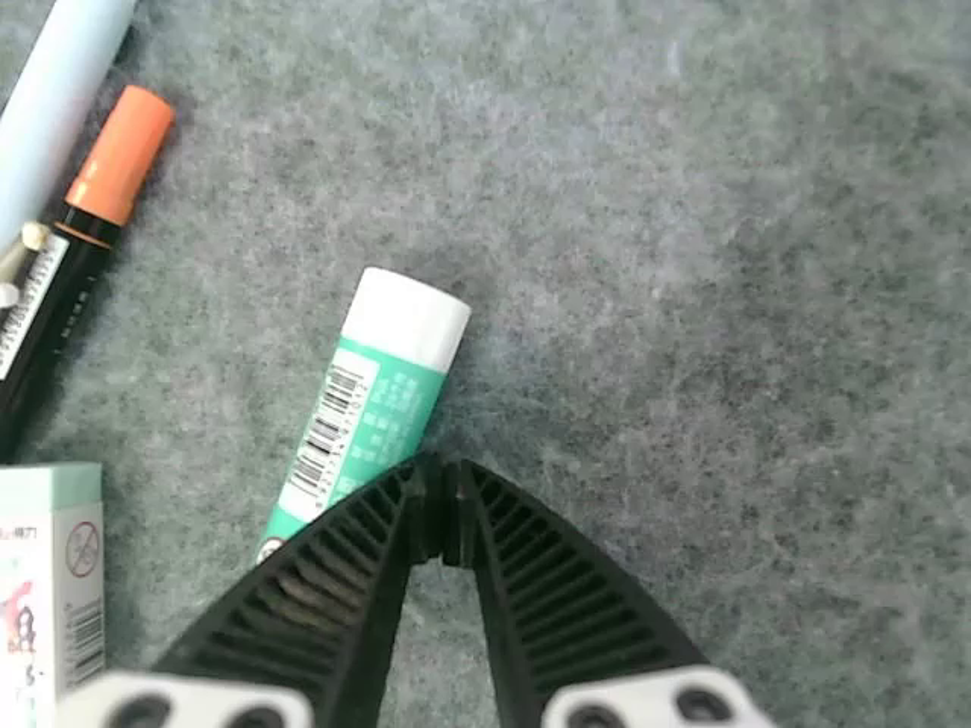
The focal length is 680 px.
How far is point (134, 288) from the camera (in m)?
0.138
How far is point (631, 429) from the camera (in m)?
0.129
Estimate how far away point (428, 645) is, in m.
0.129
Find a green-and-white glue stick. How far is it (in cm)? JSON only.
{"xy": [402, 329], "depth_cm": 11.8}
